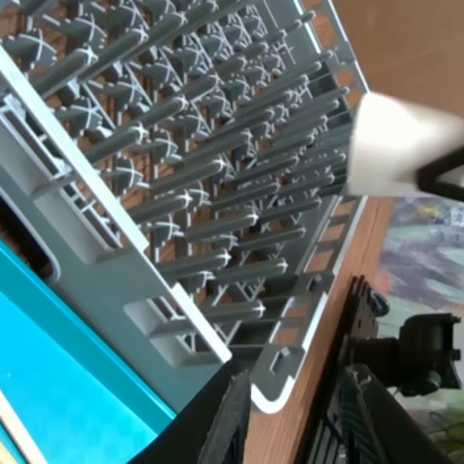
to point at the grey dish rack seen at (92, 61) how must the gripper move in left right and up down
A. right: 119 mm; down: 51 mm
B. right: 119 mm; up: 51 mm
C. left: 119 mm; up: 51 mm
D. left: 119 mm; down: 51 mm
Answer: C. left: 119 mm; up: 51 mm
